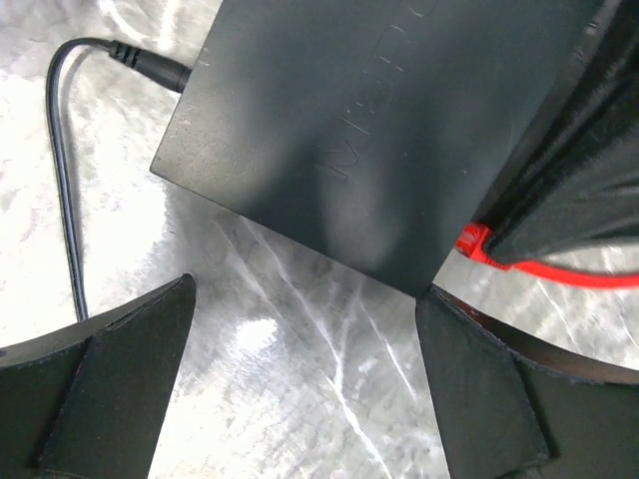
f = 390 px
the spot at pixel (272, 354) distance to camera (inches) = 6.5
distant one of the spot at pixel (257, 328), the spot at pixel (535, 230) = spot at pixel (257, 328)
farther item, the spot at pixel (596, 129) vs the spot at pixel (130, 274) = spot at pixel (130, 274)
